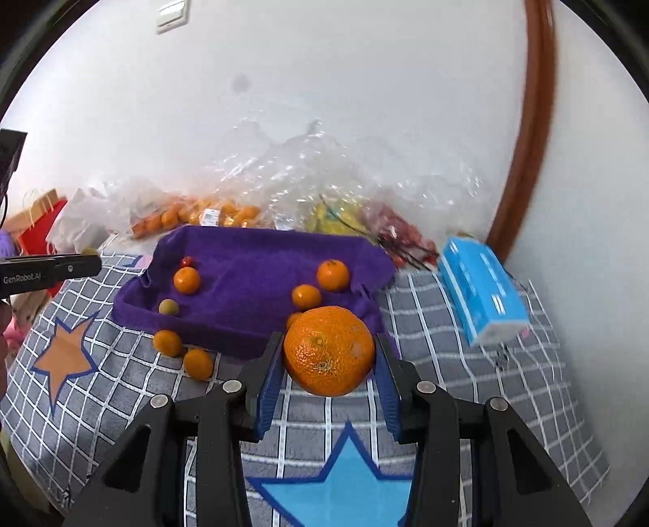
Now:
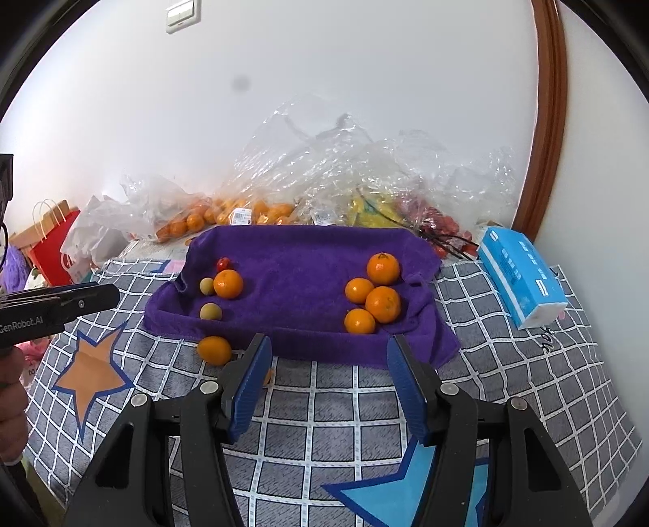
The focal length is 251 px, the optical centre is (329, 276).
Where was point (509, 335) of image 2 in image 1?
[458, 351]
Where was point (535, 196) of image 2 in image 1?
[511, 208]
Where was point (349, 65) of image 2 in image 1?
[323, 72]
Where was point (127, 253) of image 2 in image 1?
[106, 246]
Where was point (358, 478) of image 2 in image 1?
[280, 475]
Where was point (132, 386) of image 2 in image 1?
[97, 370]
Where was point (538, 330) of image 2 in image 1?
[494, 347]
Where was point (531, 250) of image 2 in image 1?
[494, 263]
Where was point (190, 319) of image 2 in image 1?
[150, 313]
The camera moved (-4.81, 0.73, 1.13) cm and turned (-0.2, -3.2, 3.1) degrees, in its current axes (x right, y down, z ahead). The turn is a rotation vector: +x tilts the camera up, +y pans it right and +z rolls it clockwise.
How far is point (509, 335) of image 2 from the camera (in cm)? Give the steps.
Match in image 1: (458, 351)
Lens distortion: too large to triangulate
Estimated depth ≈ 25.1 cm
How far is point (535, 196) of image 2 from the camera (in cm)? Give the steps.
Match in image 1: (511, 208)
Lens distortion: too large to triangulate
Estimated depth ≈ 42.5 cm
